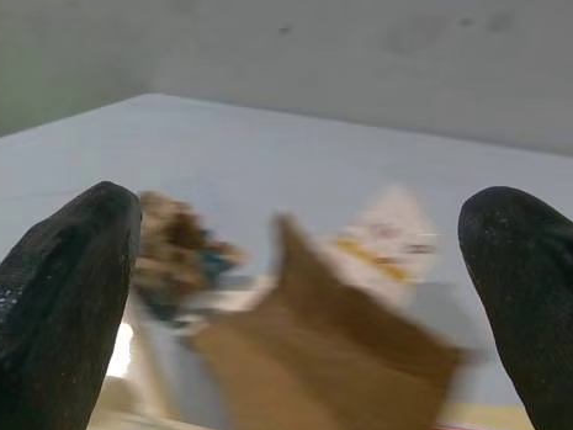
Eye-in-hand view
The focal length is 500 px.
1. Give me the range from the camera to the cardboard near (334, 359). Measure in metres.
0.222 m
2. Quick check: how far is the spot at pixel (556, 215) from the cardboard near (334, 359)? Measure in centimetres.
15.3 cm
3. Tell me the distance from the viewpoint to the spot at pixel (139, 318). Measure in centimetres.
27.4 cm
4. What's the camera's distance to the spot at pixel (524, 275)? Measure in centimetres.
8.2 cm
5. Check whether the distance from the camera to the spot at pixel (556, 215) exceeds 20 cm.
No
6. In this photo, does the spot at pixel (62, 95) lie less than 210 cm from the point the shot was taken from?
Yes
